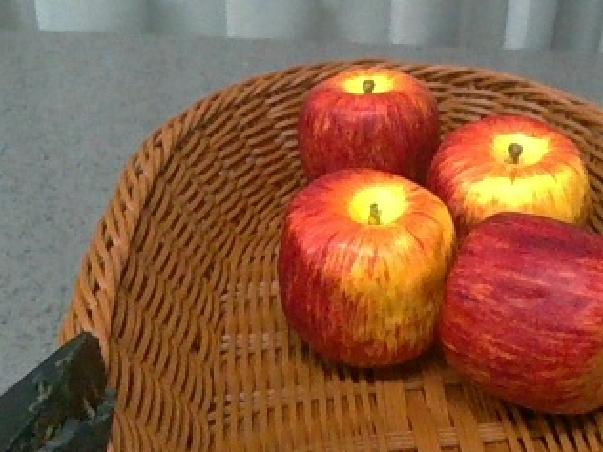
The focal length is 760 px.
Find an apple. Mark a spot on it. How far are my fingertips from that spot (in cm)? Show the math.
Where the fingertips would meet: pixel (408, 341), depth ≈ 10.2 cm
Apple: pixel (542, 294), depth ≈ 24.3 cm
Forward = object depth − fingertip depth = 24.3 − 10.2 = 14.1 cm
Right of the fingertips ≈ 5.5 cm
Down from the fingertips ≈ 1.5 cm
Total distance = √(forward² + right² + down²) = √(14.1² + 5.5² + 1.5²) = 15.2 cm
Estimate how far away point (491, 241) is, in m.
0.26
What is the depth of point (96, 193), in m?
0.42
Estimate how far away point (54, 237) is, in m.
0.39
